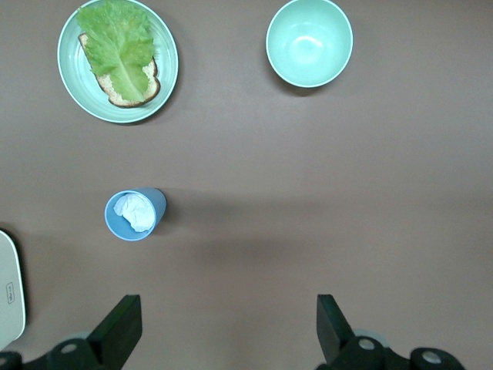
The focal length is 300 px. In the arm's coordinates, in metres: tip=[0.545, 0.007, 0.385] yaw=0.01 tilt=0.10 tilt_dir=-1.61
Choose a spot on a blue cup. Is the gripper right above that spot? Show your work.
Blue cup: pixel (117, 223)
Spot straight below the gripper: (244, 182)
Error right in the picture ≈ -0.203 m
Error up in the picture ≈ -0.049 m
Picture right, in the arm's axes = (cos(yaw), sin(yaw)) = (cos(0.01), sin(0.01)) = (1.000, 0.010)
Picture up, in the arm's axes = (-sin(yaw), cos(yaw)) = (-0.010, 1.000)
Move = error right · picture right + error up · picture up = -0.203 · (1.000, 0.010) + (-0.049) · (-0.010, 1.000) = (-0.203, -0.051) m
Target = tip + move = (0.545, 0.007) + (-0.203, -0.051) = (0.342, -0.044) m
Distance to move = √((-0.203)² + (-0.051)²) = 0.209 m
Lined up (within 0.02 m)? 0.209 ≥ 0.02, so no
